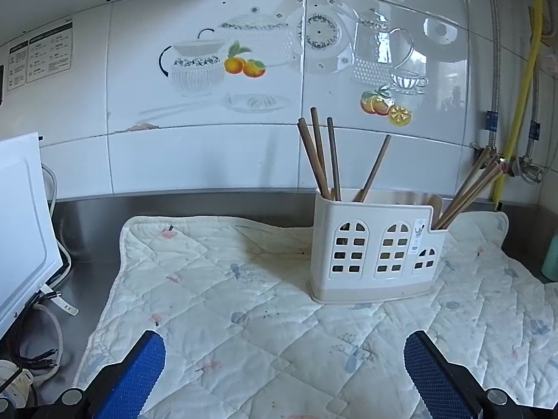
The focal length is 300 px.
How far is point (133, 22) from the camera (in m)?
0.334
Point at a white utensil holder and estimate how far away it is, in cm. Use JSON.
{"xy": [377, 249], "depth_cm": 36.8}
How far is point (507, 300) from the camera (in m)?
0.394
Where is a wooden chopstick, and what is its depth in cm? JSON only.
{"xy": [363, 192], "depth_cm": 38.9}
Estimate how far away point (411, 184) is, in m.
0.523
